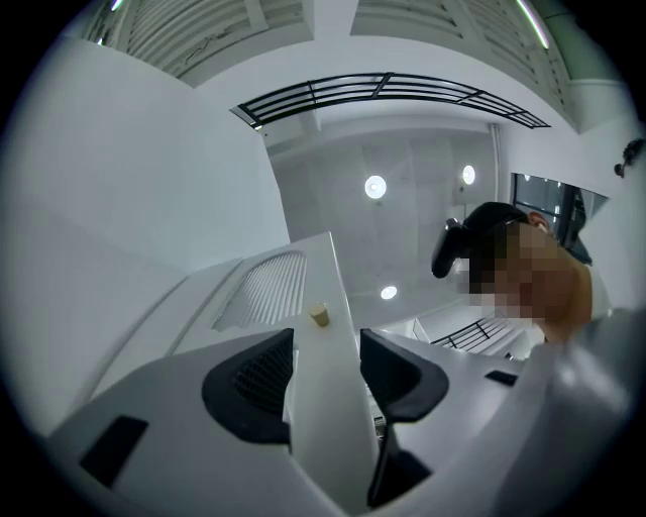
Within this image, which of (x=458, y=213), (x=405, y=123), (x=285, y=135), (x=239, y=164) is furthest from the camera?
(x=458, y=213)

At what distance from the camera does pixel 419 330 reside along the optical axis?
4.911 m

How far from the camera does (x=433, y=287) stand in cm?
553.4

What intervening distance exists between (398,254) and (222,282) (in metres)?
5.502

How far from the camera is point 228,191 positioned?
83.0cm

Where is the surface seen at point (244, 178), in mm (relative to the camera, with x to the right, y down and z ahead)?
(-635, -634, 1063)

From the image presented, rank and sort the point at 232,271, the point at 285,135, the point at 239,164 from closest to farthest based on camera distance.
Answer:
the point at 232,271
the point at 239,164
the point at 285,135

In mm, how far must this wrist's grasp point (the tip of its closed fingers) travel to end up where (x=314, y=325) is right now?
60

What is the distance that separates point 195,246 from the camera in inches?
20.76

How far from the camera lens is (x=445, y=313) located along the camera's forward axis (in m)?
4.829

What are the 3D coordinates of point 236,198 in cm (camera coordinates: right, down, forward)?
(-59.3, -40.0, 91.6)

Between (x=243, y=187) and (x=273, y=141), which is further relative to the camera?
(x=273, y=141)

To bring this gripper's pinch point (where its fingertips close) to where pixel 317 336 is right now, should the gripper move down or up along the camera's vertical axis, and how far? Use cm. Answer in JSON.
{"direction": "down", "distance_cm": 3.0}

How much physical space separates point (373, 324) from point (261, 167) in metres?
6.559

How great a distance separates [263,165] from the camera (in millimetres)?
1571

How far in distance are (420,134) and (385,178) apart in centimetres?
169.3

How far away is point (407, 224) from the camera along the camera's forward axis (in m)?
4.581

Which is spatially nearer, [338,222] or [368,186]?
[368,186]

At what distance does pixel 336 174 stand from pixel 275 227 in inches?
129.69

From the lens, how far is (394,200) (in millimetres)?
4255

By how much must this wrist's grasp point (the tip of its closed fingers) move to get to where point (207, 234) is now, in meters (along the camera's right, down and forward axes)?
(-0.553, -0.159, 0.499)

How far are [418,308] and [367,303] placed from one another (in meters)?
2.169

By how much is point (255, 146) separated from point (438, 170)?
504.3 centimetres

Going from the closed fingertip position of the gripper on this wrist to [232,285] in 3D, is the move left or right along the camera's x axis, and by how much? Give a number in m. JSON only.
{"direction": "left", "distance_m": 0.216}

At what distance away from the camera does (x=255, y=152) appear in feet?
4.468

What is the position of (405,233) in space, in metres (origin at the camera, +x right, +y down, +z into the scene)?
(2.697, -0.785, 4.714)
